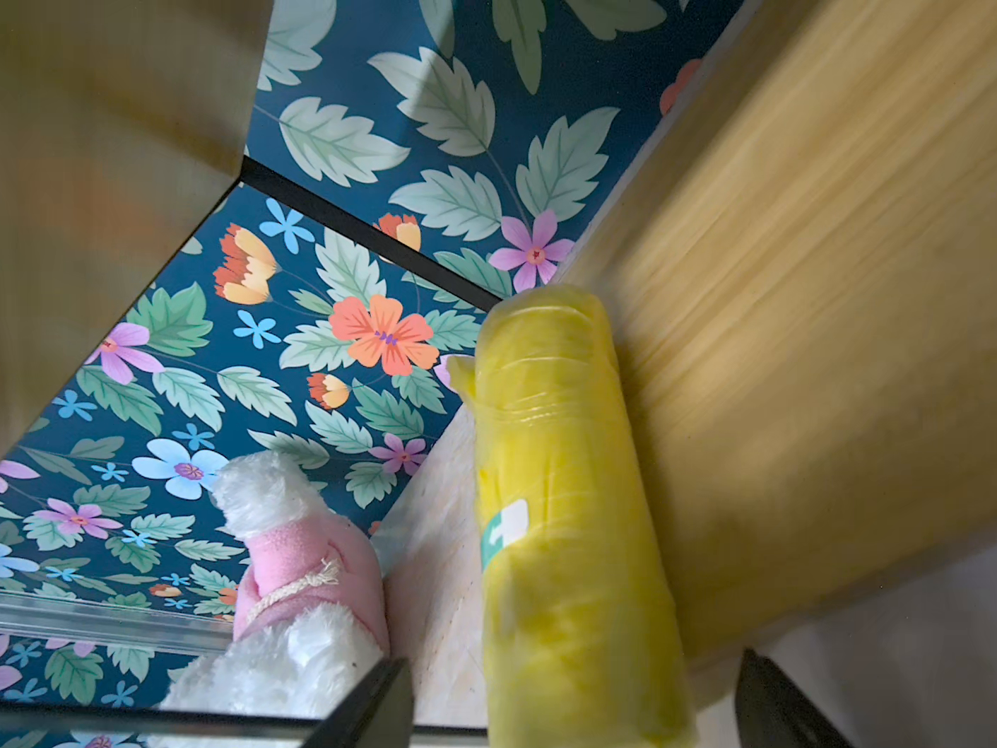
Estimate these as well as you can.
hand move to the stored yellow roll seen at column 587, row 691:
Right by 0.1 centimeters, down by 1.0 centimeters, forward by 0.6 centimeters.
